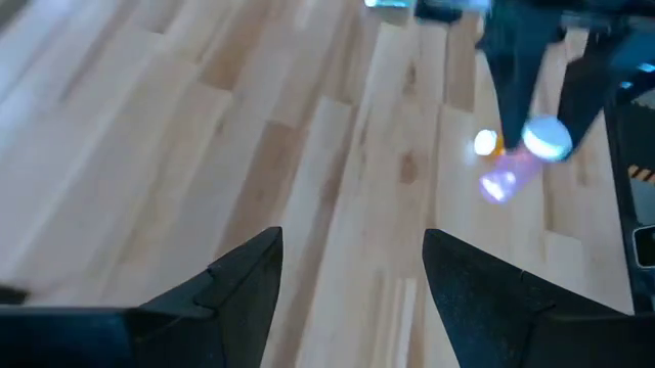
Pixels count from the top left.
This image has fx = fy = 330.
The planar move that aligns the end effector with the pink bottle at (547, 144) is 13.0 centimeters right and 0.9 centimeters up.
To be level with the pink bottle at (547, 144), the gripper must still advance 11.2 centimeters.
